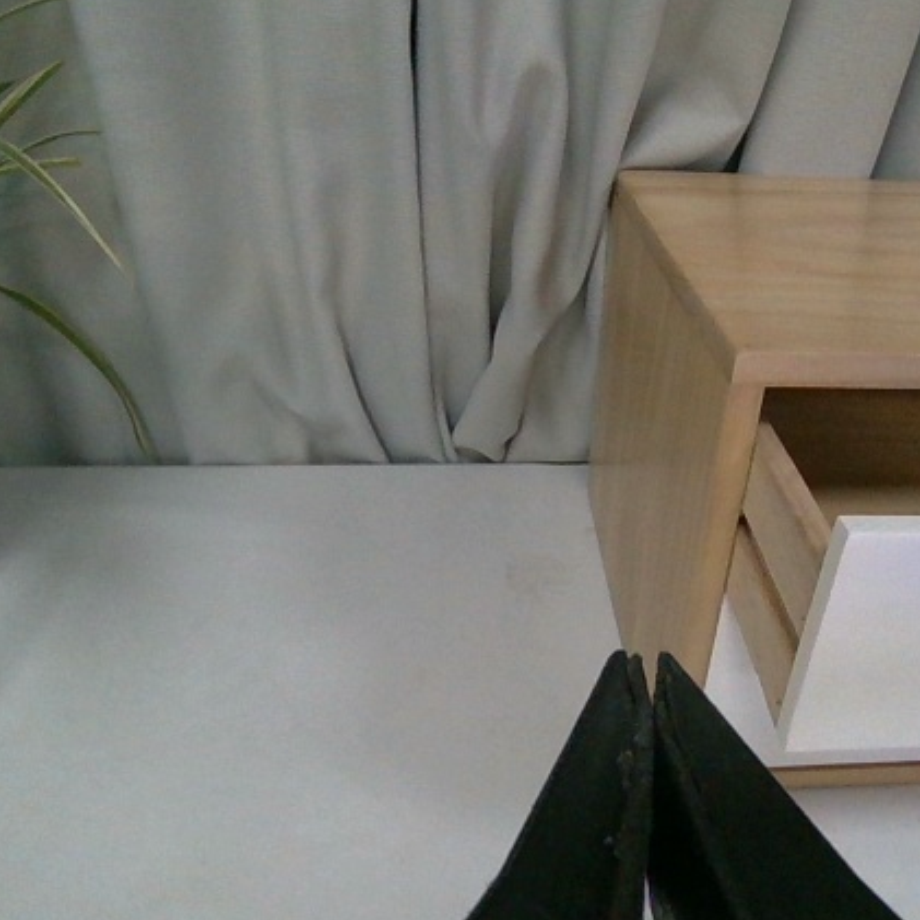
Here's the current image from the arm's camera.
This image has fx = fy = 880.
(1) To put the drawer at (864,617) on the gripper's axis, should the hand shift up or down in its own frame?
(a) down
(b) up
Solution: a
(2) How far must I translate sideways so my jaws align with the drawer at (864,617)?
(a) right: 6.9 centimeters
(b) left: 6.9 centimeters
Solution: a
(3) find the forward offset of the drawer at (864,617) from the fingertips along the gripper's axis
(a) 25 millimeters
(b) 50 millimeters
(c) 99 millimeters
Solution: c
